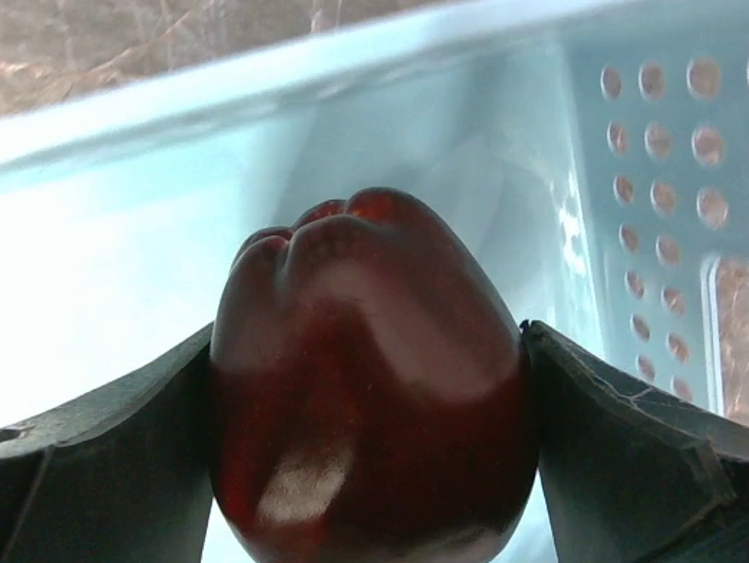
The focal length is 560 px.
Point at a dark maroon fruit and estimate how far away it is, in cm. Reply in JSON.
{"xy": [372, 420], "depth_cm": 10.0}
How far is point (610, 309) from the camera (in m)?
0.185
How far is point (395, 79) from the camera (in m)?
0.155
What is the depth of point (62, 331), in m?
0.158
